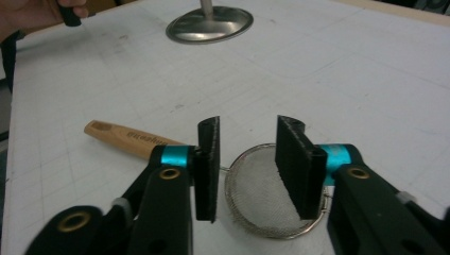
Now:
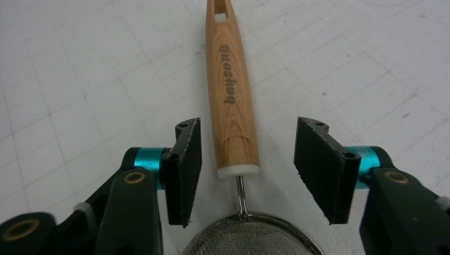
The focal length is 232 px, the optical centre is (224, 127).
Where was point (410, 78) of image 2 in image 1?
[307, 117]
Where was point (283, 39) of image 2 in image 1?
[228, 100]
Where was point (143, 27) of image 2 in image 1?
[138, 98]
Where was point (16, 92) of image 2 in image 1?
[47, 141]
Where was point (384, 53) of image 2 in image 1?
[292, 104]
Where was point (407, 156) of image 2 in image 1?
hidden
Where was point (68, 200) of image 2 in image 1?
[71, 203]
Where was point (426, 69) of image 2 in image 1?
[317, 112]
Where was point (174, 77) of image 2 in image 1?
[154, 126]
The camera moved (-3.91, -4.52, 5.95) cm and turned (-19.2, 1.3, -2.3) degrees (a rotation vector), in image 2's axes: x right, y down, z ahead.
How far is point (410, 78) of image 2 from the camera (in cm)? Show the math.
Same point in image 1: (307, 117)
Lens distortion: small
Without the rotation = (307, 117) rotated by (19.2, -1.3, 2.3) degrees = (309, 39)
Shift in x = 309 - 410 = -101 px
Pixels from centre = 309 - 224 = 85 px
Depth = (focal length · move right - pixels from centre · move ahead) / shift = (232 · (-3.91) - 85 · 5.95) / (-101) = (-907.12 - 505.75) / (-101) = -1412.87 / (-101) = 14.0 cm
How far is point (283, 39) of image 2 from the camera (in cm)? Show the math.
Same point in image 1: (228, 100)
Lens distortion: small
Without the rotation = (228, 100) rotated by (19.2, -1.3, 2.3) degrees = (226, 15)
Shift in x = 226 - 283 = -57 px
Pixels from centre = 226 - 224 = 2 px
Depth = (focal length · move right - pixels from centre · move ahead) / shift = (232 · (-3.91) - 2 · 5.95) / (-57) = (-907.12 - 11.9) / (-57) = -919.02 / (-57) = 16.1 cm
